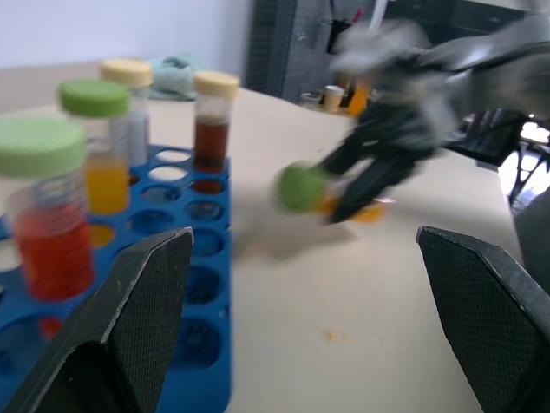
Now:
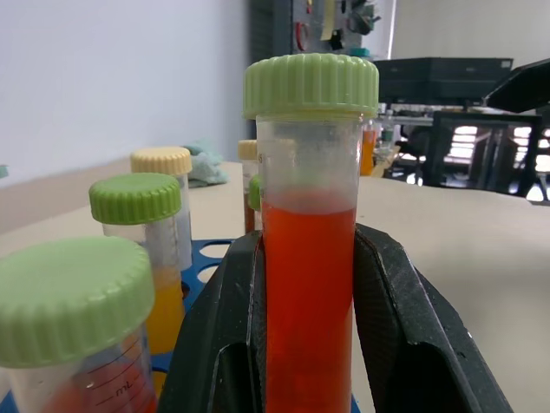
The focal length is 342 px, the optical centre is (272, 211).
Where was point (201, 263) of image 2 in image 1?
[154, 163]
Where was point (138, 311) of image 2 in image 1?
[69, 164]
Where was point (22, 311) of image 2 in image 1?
[2, 150]
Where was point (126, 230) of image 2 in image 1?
[81, 122]
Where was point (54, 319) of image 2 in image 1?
[19, 158]
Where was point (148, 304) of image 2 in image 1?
[77, 163]
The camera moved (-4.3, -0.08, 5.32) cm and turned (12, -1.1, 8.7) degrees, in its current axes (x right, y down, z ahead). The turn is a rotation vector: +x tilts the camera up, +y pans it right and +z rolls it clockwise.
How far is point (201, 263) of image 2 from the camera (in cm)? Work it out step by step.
In image 1: (154, 163)
Lens distortion: small
Without the rotation = (154, 163) rotated by (-12, 1.1, -8.7) degrees = (161, 253)
Parallax in x = 161 - 201 = -40 px
Pixels from centre = 161 - 272 = -111 px
Depth = (focal length · move right - pixels from centre · move ahead) / parallax = (342 · (-4.3) - (-111) · 5.32) / (-40) = (-1470.6 - (-590.52)) / (-40) = -880.08 / (-40) = 22.0 cm
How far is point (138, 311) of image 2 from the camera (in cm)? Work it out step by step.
In image 1: (69, 164)
Lens distortion: small
Without the rotation = (69, 164) rotated by (-12, 1.1, -8.7) degrees = (78, 266)
Parallax in x = 78 - 138 = -60 px
Pixels from centre = 78 - 272 = -194 px
Depth = (focal length · move right - pixels from centre · move ahead) / parallax = (342 · (-4.3) - (-194) · 5.32) / (-60) = (-1470.6 - (-1032.08)) / (-60) = -438.52 / (-60) = 7.3 cm
